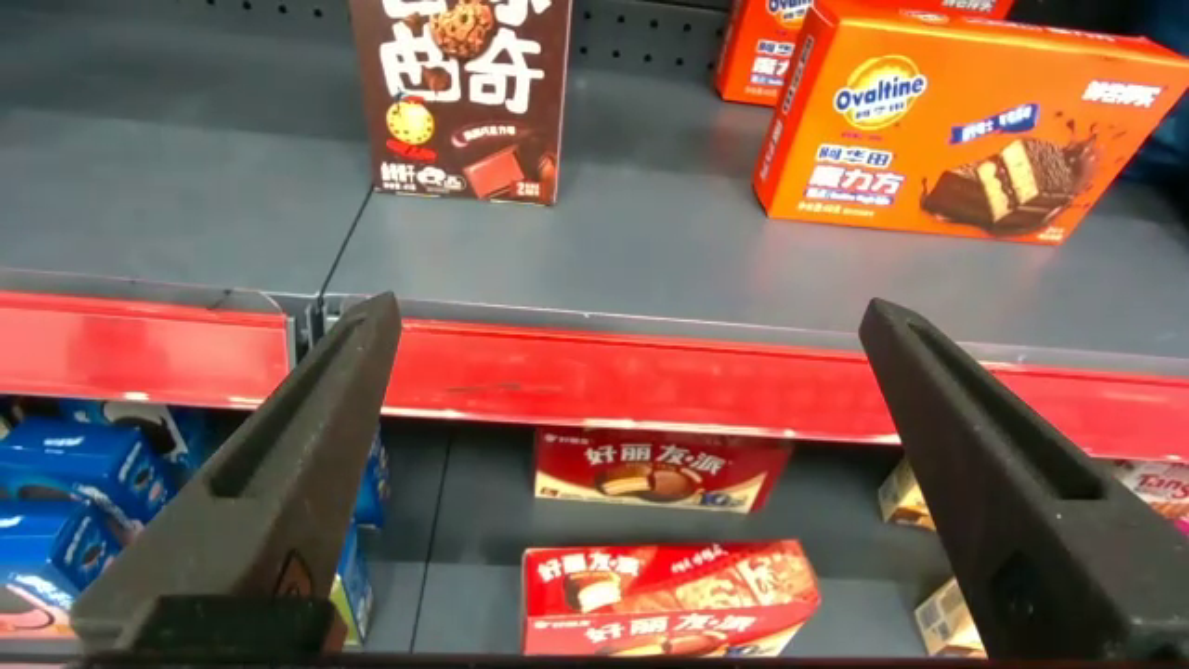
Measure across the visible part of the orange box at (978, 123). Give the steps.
Real size ≈ 17.9 cm
Opposite edges: (780, 102), (1143, 141)
Size in pixels = √((1143 - 780)² + (141 - 102)²) = 365 px
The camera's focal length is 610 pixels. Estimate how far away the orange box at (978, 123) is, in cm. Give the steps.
Distance from the camera = focal length · real size / size in pixels = 610 · 17.9 / 365 = 29.9 cm
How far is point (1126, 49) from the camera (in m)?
0.281
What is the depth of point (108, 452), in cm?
49.0
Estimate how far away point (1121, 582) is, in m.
0.064
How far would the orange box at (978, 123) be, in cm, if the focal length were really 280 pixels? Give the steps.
Distance from the camera = focal length · real size / size in pixels = 280 · 17.9 / 365 = 13.7 cm
